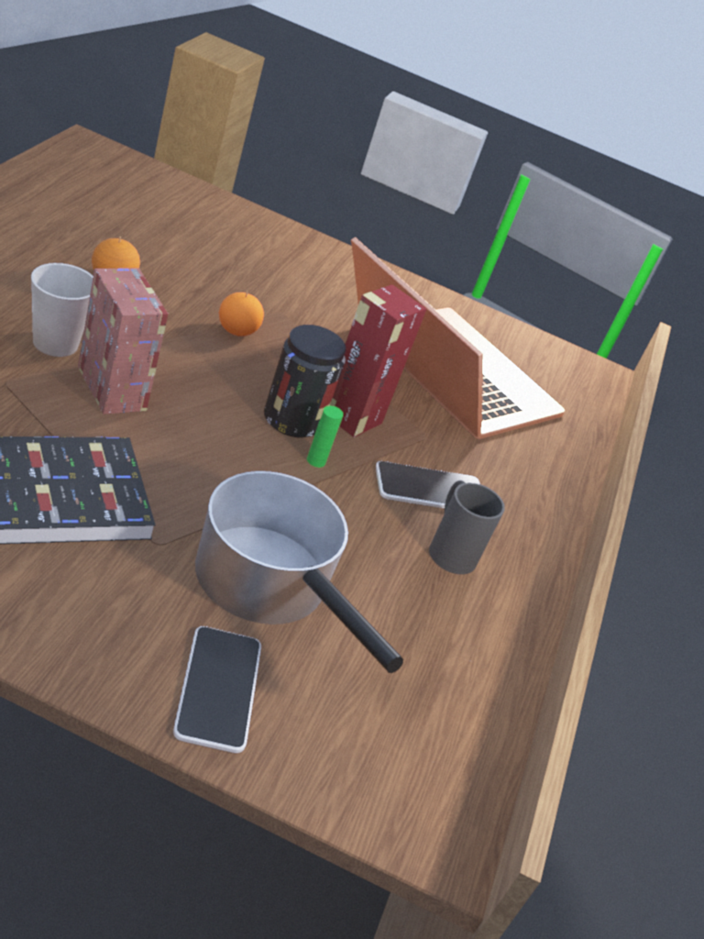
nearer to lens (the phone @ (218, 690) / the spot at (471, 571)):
the phone @ (218, 690)
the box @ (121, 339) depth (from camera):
1.47 m
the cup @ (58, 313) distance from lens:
1.55 m
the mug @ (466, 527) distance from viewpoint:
1.45 m
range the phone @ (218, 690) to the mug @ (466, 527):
0.41 m
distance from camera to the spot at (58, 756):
2.14 m
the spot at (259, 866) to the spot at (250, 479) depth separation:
0.70 m
